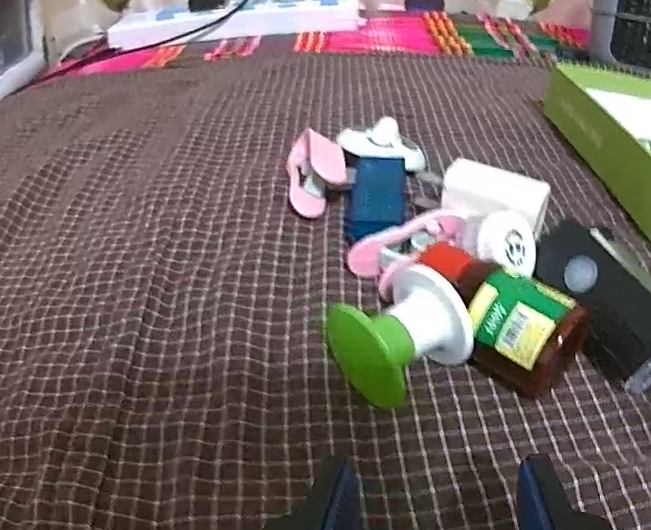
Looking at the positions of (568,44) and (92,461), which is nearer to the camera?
(92,461)

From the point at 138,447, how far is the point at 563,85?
290mm

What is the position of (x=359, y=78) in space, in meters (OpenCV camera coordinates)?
(0.021, -0.134, 0.375)

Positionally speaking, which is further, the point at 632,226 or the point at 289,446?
the point at 632,226

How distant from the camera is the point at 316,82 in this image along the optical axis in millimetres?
369

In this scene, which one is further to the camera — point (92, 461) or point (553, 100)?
point (553, 100)

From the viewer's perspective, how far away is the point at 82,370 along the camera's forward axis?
17.0 cm

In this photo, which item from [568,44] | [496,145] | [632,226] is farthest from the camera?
[568,44]

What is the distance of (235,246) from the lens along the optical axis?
219 millimetres

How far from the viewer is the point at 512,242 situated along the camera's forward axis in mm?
181

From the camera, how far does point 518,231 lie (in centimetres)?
18.4

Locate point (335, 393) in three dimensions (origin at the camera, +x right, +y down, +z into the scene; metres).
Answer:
(0.002, 0.038, 0.160)

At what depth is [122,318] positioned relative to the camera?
18.6 cm

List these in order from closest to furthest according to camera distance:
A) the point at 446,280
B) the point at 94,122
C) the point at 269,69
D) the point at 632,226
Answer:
the point at 446,280 < the point at 632,226 < the point at 94,122 < the point at 269,69

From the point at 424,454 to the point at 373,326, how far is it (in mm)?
38

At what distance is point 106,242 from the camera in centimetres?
22.7

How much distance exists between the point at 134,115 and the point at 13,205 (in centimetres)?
11.7

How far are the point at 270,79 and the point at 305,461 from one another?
30.1 centimetres

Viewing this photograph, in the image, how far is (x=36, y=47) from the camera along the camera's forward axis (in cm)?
51.1

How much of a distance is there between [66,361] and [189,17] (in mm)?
414

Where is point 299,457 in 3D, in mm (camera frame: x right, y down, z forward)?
(-8, 52, 143)

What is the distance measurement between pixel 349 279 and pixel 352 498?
10.4cm

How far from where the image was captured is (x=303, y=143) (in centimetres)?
25.0
